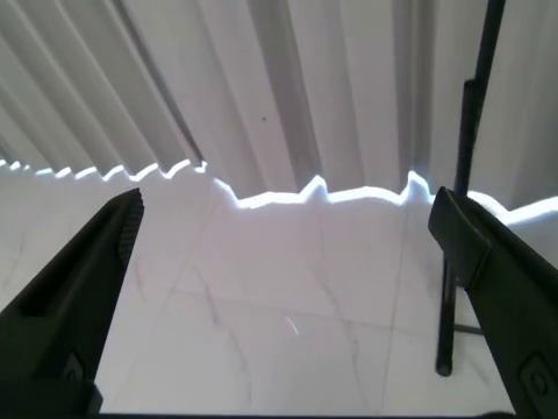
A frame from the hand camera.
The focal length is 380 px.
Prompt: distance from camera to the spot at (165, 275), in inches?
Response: 55.1 inches

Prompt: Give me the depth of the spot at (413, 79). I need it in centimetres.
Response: 103.4 centimetres

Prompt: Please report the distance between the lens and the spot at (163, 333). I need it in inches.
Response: 49.2 inches

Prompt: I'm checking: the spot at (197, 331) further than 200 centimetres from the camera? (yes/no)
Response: No

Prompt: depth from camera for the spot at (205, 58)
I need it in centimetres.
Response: 108.5 centimetres

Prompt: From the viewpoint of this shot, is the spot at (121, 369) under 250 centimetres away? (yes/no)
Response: Yes

